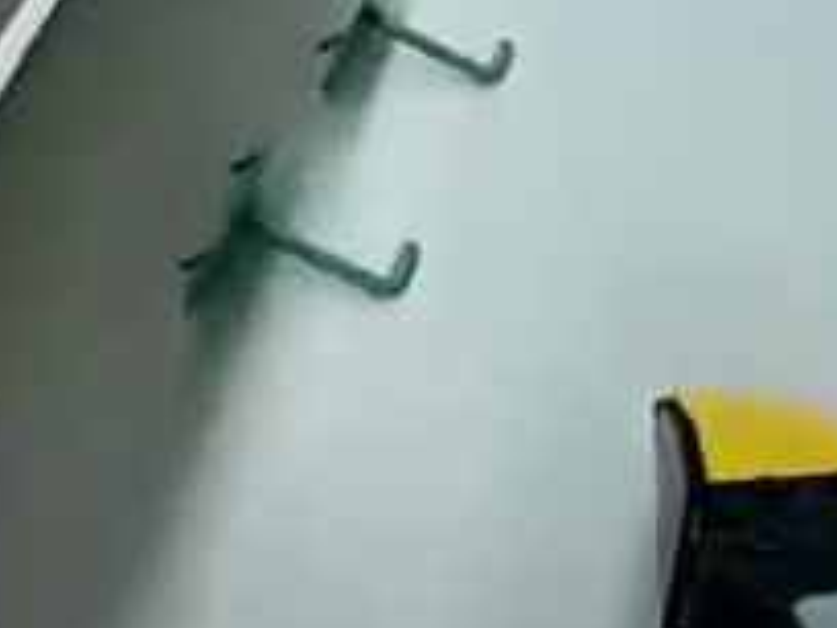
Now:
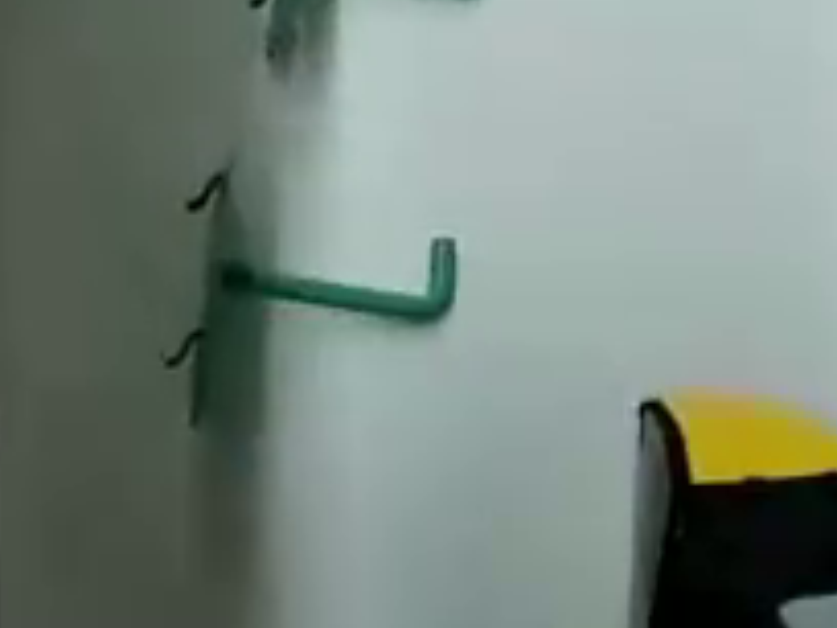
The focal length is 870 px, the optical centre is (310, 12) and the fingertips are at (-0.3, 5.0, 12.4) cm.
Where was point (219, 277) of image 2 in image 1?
[239, 220]
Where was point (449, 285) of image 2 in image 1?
[407, 274]
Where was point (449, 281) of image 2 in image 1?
[408, 272]
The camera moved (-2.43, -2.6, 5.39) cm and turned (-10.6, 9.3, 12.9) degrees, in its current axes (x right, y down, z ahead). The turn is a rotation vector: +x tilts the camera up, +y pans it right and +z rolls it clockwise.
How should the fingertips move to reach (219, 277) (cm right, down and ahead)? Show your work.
In image 1: (239, 220)
Lens distortion: small
With the camera's turn undone = (239, 220) rotated by (10.6, -9.3, -12.9) degrees = (129, 85)
Disparity in y = 85 - 277 = -192 px
Pixels from centre = 85 - 12 = 73 px
Depth = (focal length * move down - pixels from centre * move ahead) / disparity = (870 * (-2.6) - 73 * 5.39) / (-192) = (-2262 - 393.47) / (-192) = -2655.47 / (-192) = 13.8 cm
Right of the camera ~ -1.5 cm
Down from the camera ~ 4.4 cm
Offset = (right, down, depth) - fingertips = (-1.5, 4.4, 13.8) - (-0.3, 5.0, 12.4) = (-1.2, -0.6, 1.4) cm
If I closed now, would that point be between the fingertips? maybe
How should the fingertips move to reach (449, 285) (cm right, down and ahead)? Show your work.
In image 1: (407, 274)
Lens distortion: small
With the camera's turn undone = (407, 274) rotated by (10.6, -9.3, -12.9) degrees = (301, 94)
Disparity in y = 94 - 285 = -191 px
Pixels from centre = 94 - 12 = 82 px
Depth = (focal length * move down - pixels from centre * move ahead) / disparity = (870 * (-2.6) - 82 * 5.39) / (-191) = (-2262 - 441.98) / (-191) = -2703.98 / (-191) = 14.2 cm
Right of the camera ~ 2.4 cm
Down from the camera ~ 4.6 cm
Offset = (right, down, depth) - fingertips = (2.4, 4.6, 14.2) - (-0.3, 5.0, 12.4) = (2.7, -0.4, 1.8) cm
If I closed now, would that point be between the fingertips? no
